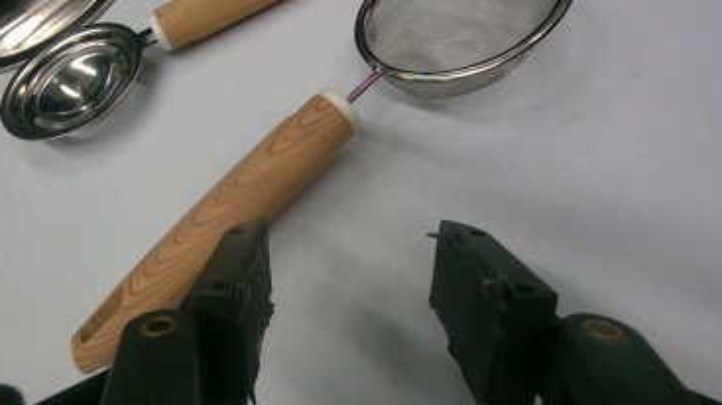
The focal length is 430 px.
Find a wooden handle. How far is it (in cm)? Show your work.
Position in the image: (280, 166)
Edge pixels: (74, 360), (348, 102)
Span in the image = √((348 - 74)² + (360 - 102)²) = 376 px
Real span ≈ 12.1 cm
Distance from the camera = focal length · real span / span in the image = 430 · 12.1 / 376 = 13.8 cm
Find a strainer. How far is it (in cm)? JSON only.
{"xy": [441, 46], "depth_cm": 17.1}
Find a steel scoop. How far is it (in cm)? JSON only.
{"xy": [75, 81], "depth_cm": 20.4}
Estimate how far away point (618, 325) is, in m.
0.067
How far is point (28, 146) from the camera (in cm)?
20.8
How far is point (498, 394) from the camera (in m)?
0.075
